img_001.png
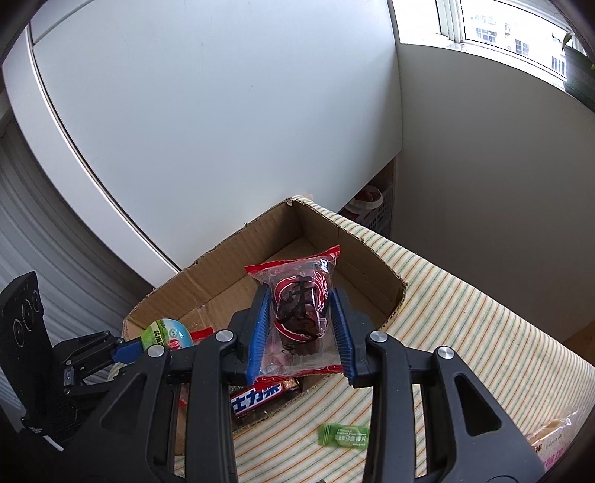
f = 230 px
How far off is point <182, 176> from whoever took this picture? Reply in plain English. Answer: The distance between the camera and point <182, 176> comes out to 23.5 centimeters.
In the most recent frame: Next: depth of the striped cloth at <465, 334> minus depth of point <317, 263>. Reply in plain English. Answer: The striped cloth at <465, 334> sits deeper in the scene than point <317, 263>, by 4.4 centimeters.
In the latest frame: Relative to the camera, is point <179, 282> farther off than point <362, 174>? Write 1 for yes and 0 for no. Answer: 0
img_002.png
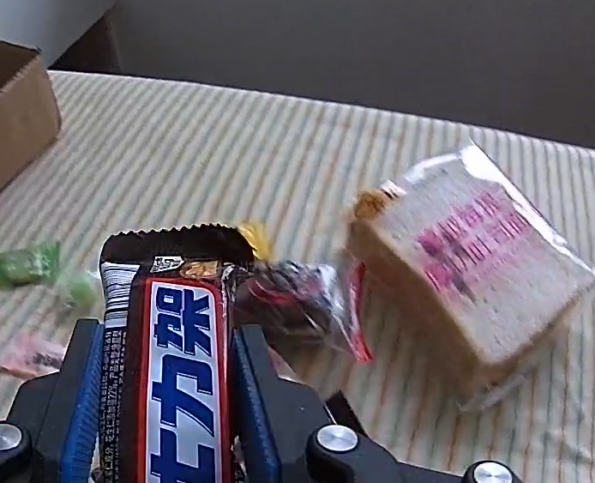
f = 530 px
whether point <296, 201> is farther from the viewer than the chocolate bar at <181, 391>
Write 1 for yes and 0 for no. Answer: 1
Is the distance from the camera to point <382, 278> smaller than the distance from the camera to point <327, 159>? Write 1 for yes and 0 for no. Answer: 1
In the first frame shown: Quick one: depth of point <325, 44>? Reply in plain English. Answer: The estimated depth of point <325, 44> from the camera is 26.6 centimeters.
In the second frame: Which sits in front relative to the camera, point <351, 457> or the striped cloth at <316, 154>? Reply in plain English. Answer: Comparing point <351, 457> with the striped cloth at <316, 154>, the nearer to the camera is point <351, 457>.
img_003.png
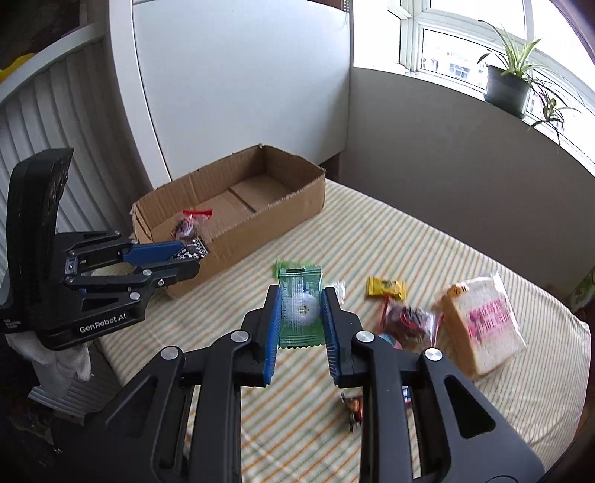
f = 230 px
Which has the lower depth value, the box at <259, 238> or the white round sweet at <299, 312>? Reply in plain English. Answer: Of the two, the box at <259, 238> and the white round sweet at <299, 312>, the one nearest the camera is the white round sweet.
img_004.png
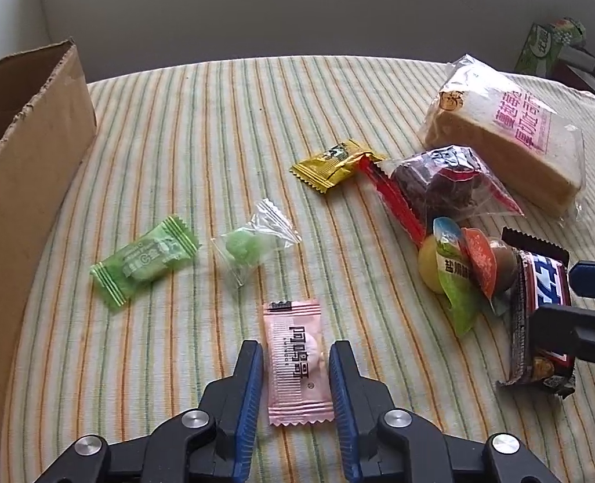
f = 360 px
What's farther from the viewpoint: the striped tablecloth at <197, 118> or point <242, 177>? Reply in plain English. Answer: Between point <242, 177> and the striped tablecloth at <197, 118>, the one that lies farther from the camera is the striped tablecloth at <197, 118>.
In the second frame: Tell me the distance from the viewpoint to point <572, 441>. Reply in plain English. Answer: By my estimate, point <572, 441> is 20.9 centimeters from the camera.
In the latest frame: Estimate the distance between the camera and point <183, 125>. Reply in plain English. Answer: Along the camera's viewing axis, point <183, 125> is 20.0 centimeters out.
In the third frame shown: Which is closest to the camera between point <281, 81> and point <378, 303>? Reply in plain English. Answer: Between point <281, 81> and point <378, 303>, the one that comes first in depth is point <378, 303>.
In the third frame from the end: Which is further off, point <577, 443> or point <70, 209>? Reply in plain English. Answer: Of point <577, 443> and point <70, 209>, the one sitting further away is point <70, 209>.
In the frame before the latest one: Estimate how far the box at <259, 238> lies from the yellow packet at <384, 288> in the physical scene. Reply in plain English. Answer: The direct distance between the yellow packet at <384, 288> and the box at <259, 238> works out to 15.8 centimeters.
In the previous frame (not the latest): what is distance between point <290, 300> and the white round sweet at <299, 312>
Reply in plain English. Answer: The actual distance between point <290, 300> and the white round sweet at <299, 312> is close to 0.8 centimeters.
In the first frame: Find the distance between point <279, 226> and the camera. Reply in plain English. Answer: The depth at point <279, 226> is 26.5 centimeters.
